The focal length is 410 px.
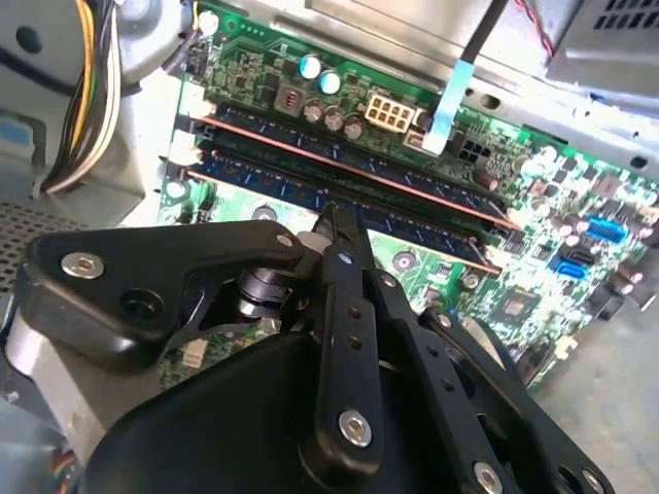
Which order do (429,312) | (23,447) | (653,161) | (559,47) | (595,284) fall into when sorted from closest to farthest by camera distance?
(429,312), (23,447), (559,47), (653,161), (595,284)

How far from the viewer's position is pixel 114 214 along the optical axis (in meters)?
0.178

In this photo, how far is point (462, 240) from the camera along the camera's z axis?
191 mm

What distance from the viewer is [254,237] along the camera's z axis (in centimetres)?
10.5

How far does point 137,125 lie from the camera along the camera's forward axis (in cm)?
18.4

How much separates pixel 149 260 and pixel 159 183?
0.134m

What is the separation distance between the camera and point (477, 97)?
7.24 inches

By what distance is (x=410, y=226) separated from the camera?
182 mm

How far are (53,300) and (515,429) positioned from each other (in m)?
0.093

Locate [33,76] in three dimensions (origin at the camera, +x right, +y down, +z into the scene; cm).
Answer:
(-12.8, -7.3, 17.4)

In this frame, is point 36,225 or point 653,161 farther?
point 653,161

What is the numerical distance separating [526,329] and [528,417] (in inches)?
6.46

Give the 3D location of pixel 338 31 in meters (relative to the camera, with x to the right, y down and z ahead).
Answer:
(0.004, -0.091, 0.171)

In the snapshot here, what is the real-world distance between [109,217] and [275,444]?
0.149 m

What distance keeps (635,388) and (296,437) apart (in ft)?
0.699

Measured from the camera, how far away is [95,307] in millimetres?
63

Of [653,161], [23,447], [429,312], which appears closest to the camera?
[429,312]

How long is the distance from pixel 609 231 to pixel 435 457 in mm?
187

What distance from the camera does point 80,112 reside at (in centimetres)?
17.0

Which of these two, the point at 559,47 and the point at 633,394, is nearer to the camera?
the point at 559,47

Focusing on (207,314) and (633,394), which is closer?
(207,314)

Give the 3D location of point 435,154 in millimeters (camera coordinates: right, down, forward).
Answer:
(46, -40, 177)

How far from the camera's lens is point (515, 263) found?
21.4 cm
